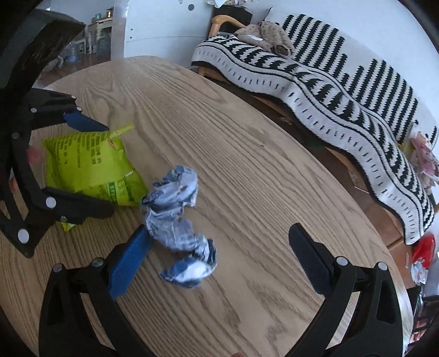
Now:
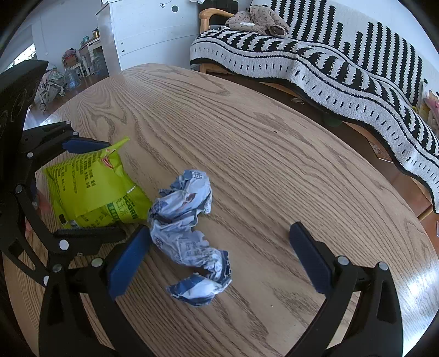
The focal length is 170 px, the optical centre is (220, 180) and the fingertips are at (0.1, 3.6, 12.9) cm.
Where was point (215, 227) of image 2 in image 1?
[200, 218]
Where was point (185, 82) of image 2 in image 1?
[186, 83]
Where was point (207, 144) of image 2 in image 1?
[199, 144]
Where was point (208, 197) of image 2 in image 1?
[194, 191]
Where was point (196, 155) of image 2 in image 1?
[189, 152]
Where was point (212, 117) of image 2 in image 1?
[207, 120]
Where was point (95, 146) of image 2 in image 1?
[94, 125]
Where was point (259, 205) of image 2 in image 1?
[240, 205]
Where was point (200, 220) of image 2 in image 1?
[186, 211]
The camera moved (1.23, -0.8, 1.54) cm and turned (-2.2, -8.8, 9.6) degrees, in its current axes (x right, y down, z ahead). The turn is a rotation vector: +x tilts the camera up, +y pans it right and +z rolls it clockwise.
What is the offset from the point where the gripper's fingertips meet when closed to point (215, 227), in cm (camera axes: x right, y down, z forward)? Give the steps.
In image 1: (200, 218)
Lens distortion: small
Without the rotation = (200, 218) rotated by (2.2, 8.8, -9.6) degrees = (232, 212)
Disparity in x = 232 − 215 = 17 px
Pixels from centre = 232 − 220 = 12 px
Depth = (focal length × move right − pixels from centre × move ahead) / disparity = (170 × 1.23 − 12 × 1.54) / 17 = (209.1 − 18.48) / 17 = 190.62 / 17 = 11.2 cm
Right of the camera = (x − centre x) × depth / focal length = (215 − 220) × 11.2 / 170 = -0.3 cm
Down from the camera = (y − centre y) × depth / focal length = (227 − 180) × 11.2 / 170 = 3.1 cm
From the fingertips = (right, down, depth) − fingertips = (-0.3, 3.1, 11.2) − (0.1, 3.6, 12.9) = (-0.4, -0.5, -1.7) cm
Between the fingers? yes
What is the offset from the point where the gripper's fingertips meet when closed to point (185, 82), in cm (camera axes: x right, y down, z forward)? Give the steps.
In image 1: (186, 83)
Lens distortion: too large to triangulate
Estimated depth ≈ 27.1 cm
Right of the camera ≈ -6.4 cm
Down from the camera ≈ -18.0 cm
From the fingertips = (right, down, depth) − fingertips = (-6.4, -18.0, 27.1) − (0.1, 3.6, 12.9) = (-6.5, -21.6, 14.2) cm
Between the fingers? no
